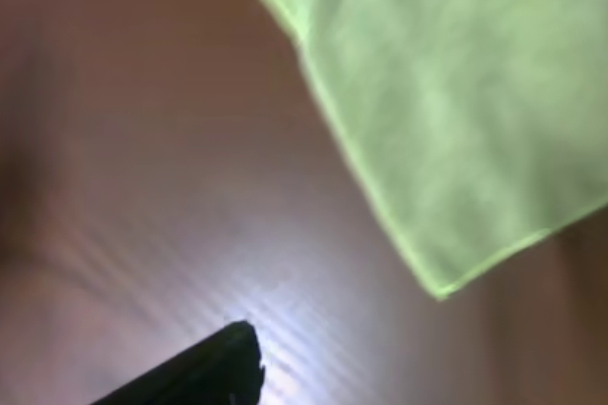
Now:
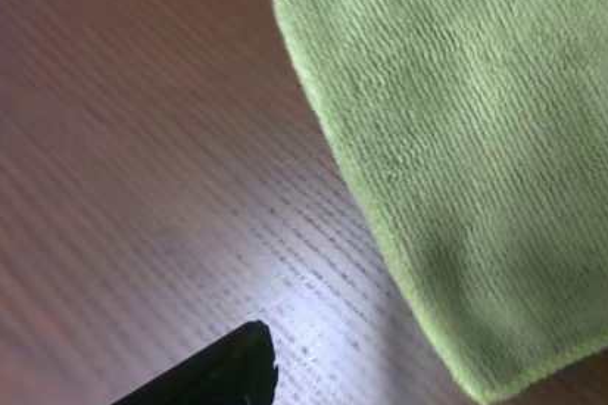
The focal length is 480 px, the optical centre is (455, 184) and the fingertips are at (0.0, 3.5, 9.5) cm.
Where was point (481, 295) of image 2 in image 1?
[433, 226]
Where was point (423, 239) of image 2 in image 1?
[398, 196]
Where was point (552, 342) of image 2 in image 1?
[480, 253]
